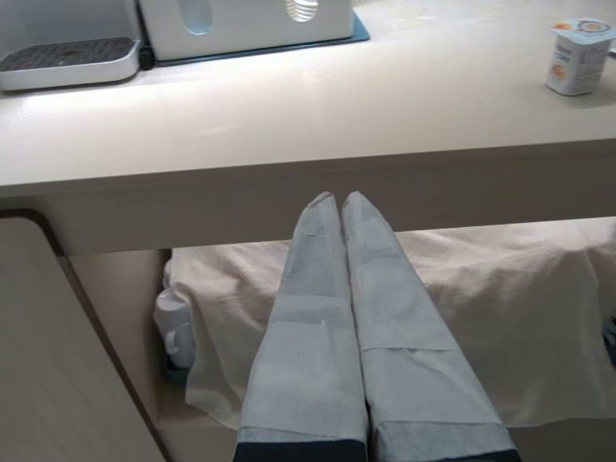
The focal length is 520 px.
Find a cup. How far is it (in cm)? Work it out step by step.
Position in the image: (578, 56)
Opposite edges: (555, 41), (603, 69)
Span in pixels = √((603 − 555)² + (69 − 41)²) = 56 px
Physical span ≈ 5.8 cm
Distance from the camera = focal length × physical span / span in pixels = 520 × 5.8 / 56 = 53.9 cm
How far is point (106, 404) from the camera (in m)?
0.774
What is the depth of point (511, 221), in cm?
55.6
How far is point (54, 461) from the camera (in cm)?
89.1
